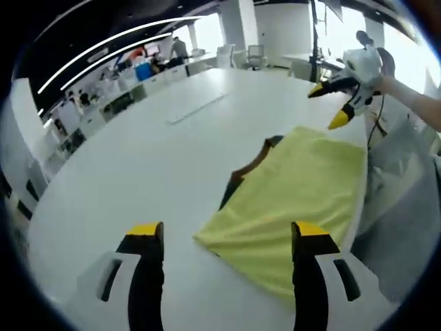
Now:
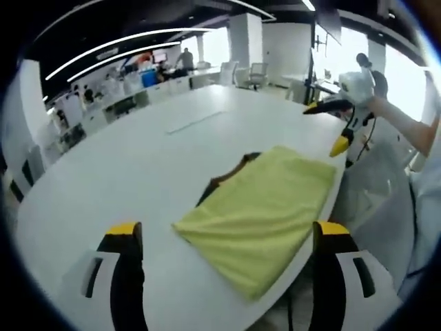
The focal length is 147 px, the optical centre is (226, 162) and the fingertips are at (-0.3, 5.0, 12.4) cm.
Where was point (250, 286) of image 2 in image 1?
[290, 295]
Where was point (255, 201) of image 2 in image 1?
[288, 194]
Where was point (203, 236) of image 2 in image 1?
[234, 246]
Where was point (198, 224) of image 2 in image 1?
[225, 232]
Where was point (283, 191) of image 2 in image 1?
[315, 179]
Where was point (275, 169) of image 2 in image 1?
[302, 155]
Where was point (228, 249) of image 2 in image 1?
[264, 258]
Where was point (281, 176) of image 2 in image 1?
[309, 162]
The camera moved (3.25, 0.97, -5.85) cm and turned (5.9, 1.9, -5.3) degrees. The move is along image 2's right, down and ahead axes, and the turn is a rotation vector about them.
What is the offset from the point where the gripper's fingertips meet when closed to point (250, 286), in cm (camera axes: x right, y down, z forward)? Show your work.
Same point in image 1: (290, 295)
Lens distortion: too large to triangulate
Depth ≈ 16.0 cm
Right of the camera ≈ 3.6 cm
Down from the camera ≈ 18.7 cm
Offset = (right, down, depth) − fingertips = (3.6, 18.7, 16.0) − (-0.3, 5.0, 12.4) = (3.9, 13.7, 3.6) cm
Between the fingers? no
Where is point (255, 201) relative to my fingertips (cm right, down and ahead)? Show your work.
Same point in image 1: (288, 194)
Lens distortion: too large to triangulate
Depth ≈ 28.6 cm
Right of the camera ≈ 5.9 cm
Down from the camera ≈ 7.8 cm
Offset = (right, down, depth) − fingertips = (5.9, 7.8, 28.6) − (-0.3, 5.0, 12.4) = (6.2, 2.8, 16.2) cm
Between the fingers? no
